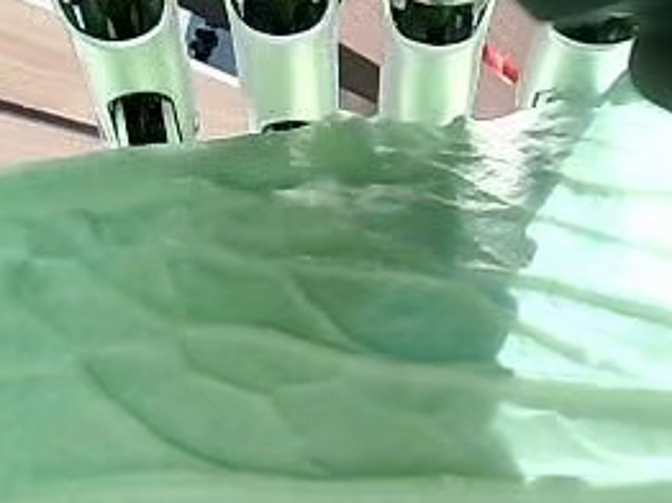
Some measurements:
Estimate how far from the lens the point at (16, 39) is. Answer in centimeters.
Roughly 37.0 cm.
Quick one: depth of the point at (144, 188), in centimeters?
About 12.4 cm from the camera.
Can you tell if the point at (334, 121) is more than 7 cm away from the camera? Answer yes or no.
yes
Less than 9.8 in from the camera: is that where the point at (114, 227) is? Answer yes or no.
yes
